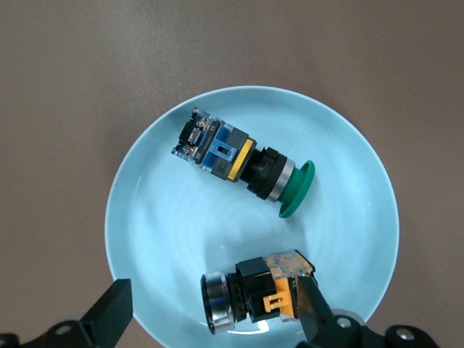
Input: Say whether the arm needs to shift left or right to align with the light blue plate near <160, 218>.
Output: left
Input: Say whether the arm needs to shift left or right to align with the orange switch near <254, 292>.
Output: right
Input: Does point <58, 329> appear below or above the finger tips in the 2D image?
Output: below
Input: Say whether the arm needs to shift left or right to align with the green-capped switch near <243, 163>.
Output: right
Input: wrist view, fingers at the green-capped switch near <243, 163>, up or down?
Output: up
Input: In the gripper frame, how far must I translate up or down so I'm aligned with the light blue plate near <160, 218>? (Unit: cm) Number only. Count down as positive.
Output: -3.1
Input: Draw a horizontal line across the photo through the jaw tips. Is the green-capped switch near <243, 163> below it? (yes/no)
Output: no
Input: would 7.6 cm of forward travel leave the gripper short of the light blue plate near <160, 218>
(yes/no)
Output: no
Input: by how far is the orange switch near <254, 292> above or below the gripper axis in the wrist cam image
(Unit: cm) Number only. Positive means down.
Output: +0.2
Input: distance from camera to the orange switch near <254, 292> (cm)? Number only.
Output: 15.8
